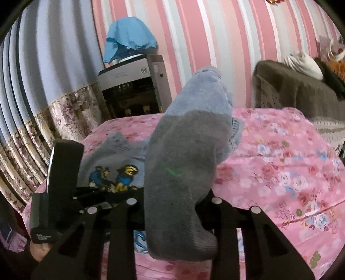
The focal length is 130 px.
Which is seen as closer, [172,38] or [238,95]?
[172,38]

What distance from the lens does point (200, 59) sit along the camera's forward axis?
0.772 metres

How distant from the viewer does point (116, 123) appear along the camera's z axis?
0.620 m

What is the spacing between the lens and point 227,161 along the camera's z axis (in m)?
0.275

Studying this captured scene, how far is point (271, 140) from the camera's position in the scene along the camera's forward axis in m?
0.290

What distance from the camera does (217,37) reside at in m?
0.646

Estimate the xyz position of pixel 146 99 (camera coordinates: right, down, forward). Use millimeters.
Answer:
(-150, -241, 724)

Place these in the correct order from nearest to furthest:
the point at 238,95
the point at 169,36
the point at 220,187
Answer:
the point at 220,187 → the point at 169,36 → the point at 238,95

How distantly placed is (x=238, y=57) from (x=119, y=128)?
2.846 feet

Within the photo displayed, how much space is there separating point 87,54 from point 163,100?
74.8 centimetres

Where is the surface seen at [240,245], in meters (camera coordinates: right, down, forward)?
(0.089, 0.137, 0.117)

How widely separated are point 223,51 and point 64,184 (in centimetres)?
99.0

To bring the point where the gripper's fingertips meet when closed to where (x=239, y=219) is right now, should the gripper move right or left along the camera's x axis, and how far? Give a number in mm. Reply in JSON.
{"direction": "right", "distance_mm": 39}

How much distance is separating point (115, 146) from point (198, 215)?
0.286m

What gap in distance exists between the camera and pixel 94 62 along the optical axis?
0.788 m

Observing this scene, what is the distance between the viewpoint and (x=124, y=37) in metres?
0.563

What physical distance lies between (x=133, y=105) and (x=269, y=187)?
2.614 ft

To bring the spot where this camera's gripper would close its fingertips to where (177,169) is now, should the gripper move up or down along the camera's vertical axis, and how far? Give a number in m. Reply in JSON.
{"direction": "up", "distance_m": 0.019}

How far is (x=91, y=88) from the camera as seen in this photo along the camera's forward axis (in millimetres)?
749

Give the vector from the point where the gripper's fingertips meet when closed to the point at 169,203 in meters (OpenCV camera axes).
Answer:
(-0.003, 0.000, -0.057)

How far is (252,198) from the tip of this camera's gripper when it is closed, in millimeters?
156

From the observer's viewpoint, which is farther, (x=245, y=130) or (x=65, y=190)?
(x=245, y=130)

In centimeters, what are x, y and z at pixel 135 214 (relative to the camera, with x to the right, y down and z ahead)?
(-2.4, 4.7, 7.4)

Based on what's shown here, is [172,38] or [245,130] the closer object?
[245,130]

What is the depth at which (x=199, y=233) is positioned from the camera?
0.061m

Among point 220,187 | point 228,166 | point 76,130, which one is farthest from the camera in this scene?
point 76,130
